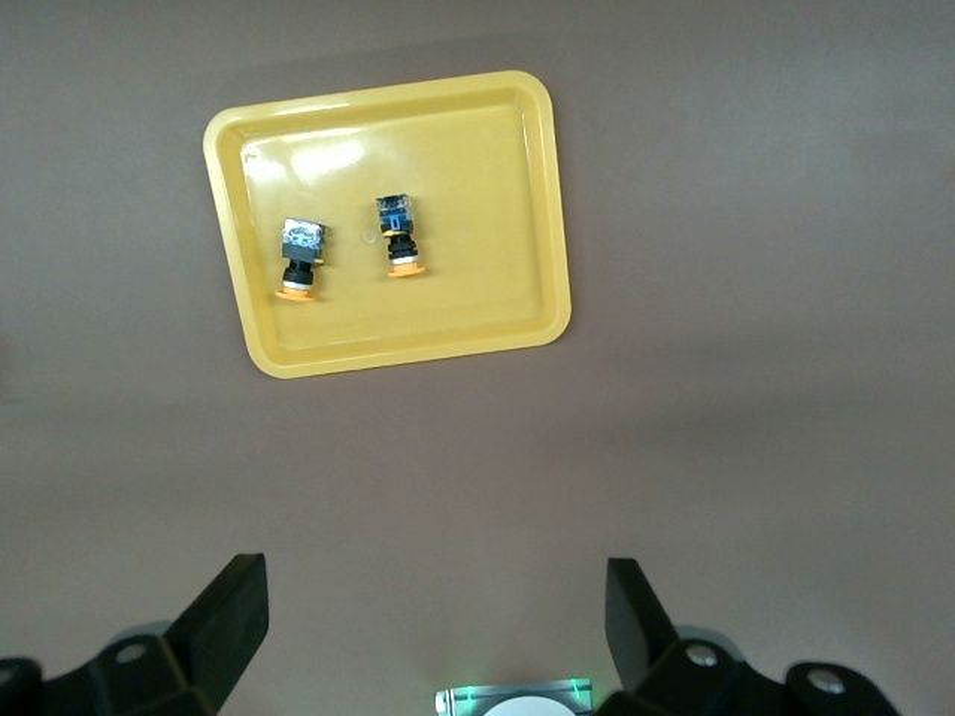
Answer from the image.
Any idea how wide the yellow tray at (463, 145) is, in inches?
Edge to edge, the yellow tray at (463, 145) spans 13.2 inches.
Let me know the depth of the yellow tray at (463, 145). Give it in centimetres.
Measured from the camera, the yellow tray at (463, 145) is 57.7 centimetres away.
